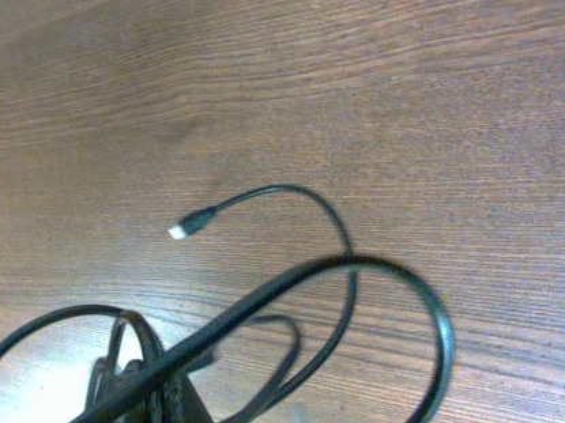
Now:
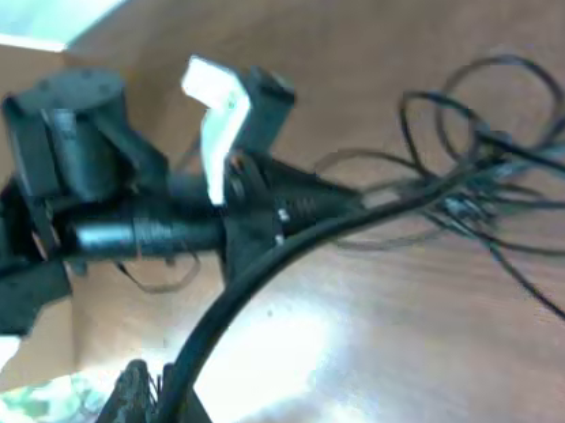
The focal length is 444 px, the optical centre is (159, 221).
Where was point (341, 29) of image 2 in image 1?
[158, 39]
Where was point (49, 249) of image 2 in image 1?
moved
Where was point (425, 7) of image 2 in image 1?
[258, 20]
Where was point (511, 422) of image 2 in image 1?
out of view
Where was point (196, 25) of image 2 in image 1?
out of view
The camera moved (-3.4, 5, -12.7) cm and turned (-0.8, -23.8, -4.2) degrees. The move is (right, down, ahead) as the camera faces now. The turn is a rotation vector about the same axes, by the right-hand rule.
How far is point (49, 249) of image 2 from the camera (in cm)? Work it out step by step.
In image 1: it moved, so can't triangulate
Estimated depth: about 26.2 cm
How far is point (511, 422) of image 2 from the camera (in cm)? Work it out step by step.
In image 1: out of view, so can't triangulate
Estimated depth: about 32.9 cm
